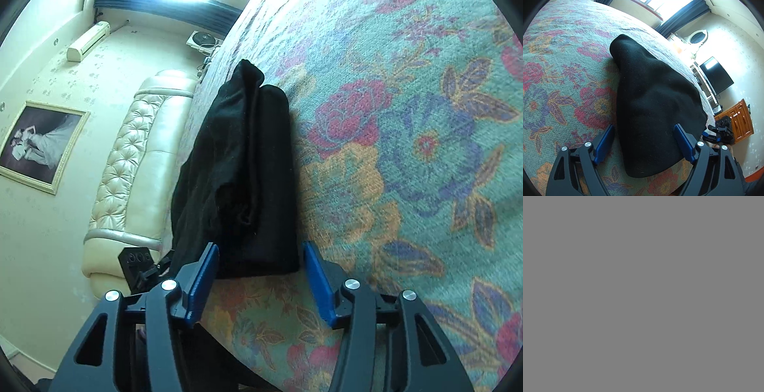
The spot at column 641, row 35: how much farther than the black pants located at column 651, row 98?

~332 mm.

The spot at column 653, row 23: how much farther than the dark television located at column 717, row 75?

~768 mm.

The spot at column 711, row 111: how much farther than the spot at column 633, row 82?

~1212 mm.

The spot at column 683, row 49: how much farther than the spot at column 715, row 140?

~1721 mm.

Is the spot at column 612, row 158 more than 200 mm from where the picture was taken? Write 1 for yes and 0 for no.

0

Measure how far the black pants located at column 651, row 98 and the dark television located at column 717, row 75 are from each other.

~2059 mm.

